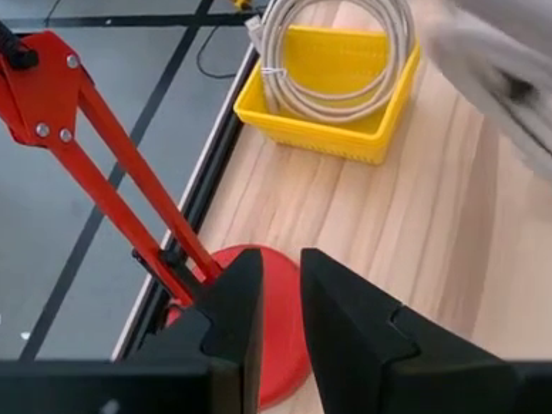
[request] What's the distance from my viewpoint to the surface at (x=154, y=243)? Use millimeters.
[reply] Its depth is about 290 mm.
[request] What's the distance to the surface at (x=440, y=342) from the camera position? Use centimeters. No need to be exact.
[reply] It's about 7 cm away.
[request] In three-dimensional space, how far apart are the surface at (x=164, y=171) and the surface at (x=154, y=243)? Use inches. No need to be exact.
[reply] That's roughly 57 in.
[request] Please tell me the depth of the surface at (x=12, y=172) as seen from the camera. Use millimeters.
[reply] Roughly 2019 mm.
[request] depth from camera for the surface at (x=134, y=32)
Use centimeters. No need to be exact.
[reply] The camera is 213 cm from the surface at (x=134, y=32).
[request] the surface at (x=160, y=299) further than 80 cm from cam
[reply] No.
